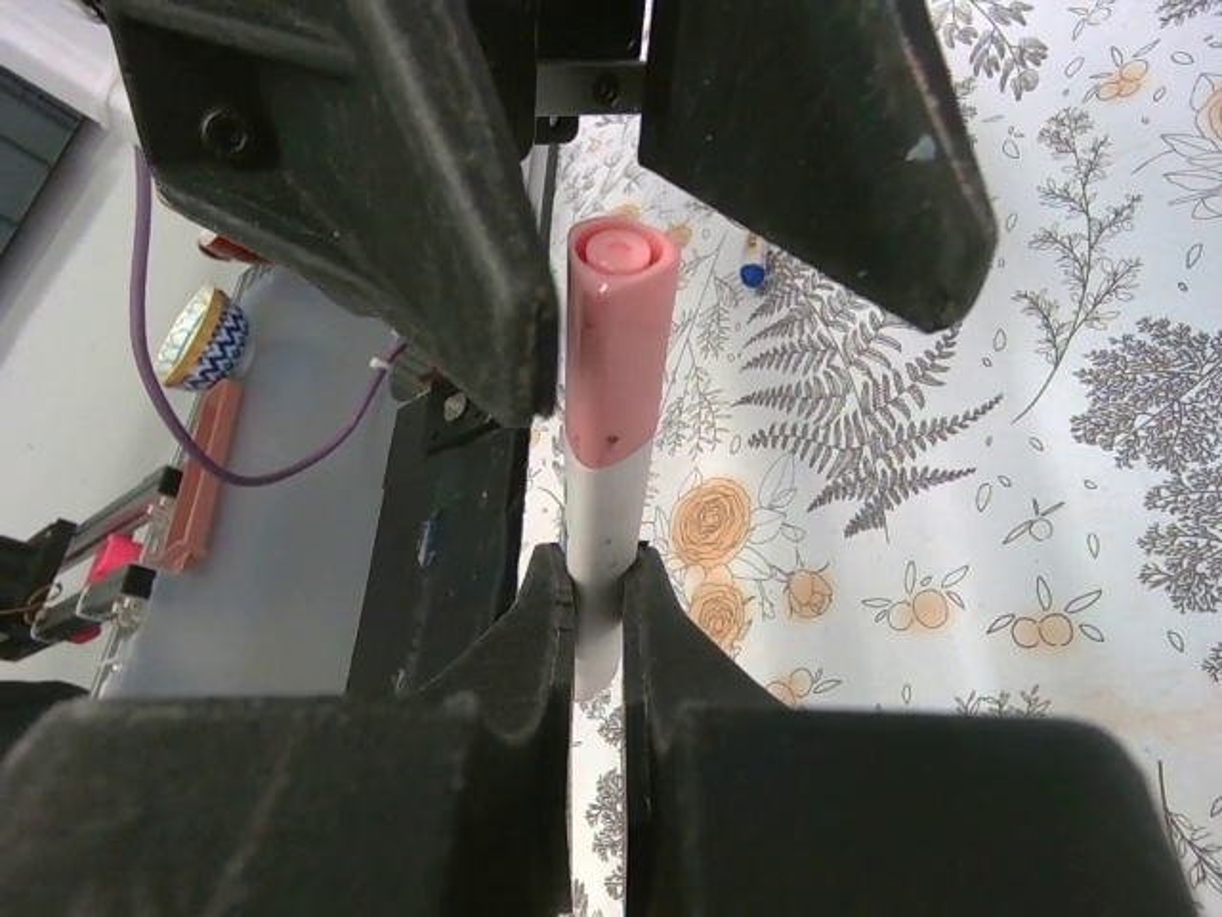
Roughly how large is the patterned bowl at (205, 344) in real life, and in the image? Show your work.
Actual size ~ 10.3 cm
Edges: (180, 388), (232, 301)
Apparent size = sqrt((232 - 180)**2 + (388 - 301)**2) = 101 px
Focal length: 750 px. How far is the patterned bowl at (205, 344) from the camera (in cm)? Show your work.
Depth = focal length * actual size / apparent size = 750 * 10.3 / 101 = 76.5 cm
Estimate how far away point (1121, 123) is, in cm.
26.8
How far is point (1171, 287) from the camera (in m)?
0.235
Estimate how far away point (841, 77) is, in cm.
9.0
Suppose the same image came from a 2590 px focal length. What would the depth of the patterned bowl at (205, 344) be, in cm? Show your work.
Depth = focal length * actual size / apparent size = 2590 * 10.3 / 101 = 264.1 cm
